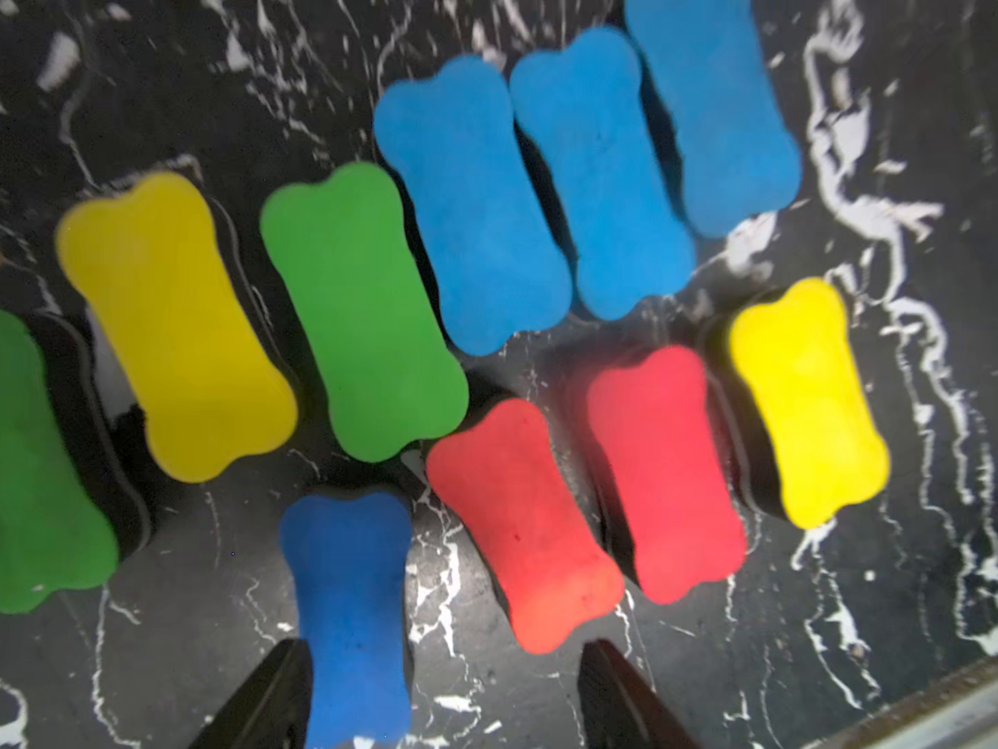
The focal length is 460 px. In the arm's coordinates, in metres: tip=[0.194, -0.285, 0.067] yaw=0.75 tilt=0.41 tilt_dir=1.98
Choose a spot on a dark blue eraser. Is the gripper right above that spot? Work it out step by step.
Dark blue eraser: at (349, 615)
Going straight down, the gripper lands at: (424, 551)
Offset right in the picture ≈ -0.023 m
Offset up in the picture ≈ -0.009 m
Picture right, in the arm's axes = (cos(yaw), sin(yaw)) = (cos(0.75), sin(0.75)) = (0.732, 0.682)
Picture up, in the arm's axes = (-sin(yaw), cos(yaw)) = (-0.682, 0.732)
Move = offset right × picture right + offset up × picture up = -0.023 × (0.732, 0.682) + (-0.009) × (-0.682, 0.732) = (-0.011, -0.022) m
New position = tip + move = (0.194, -0.285) + (-0.011, -0.022) = (0.183, -0.307) m
Length of the move = √((-0.011)² + (-0.022)²) = 0.025 m
Lined up (within 0.02 m)? 0.025 ≥ 0.02, so no
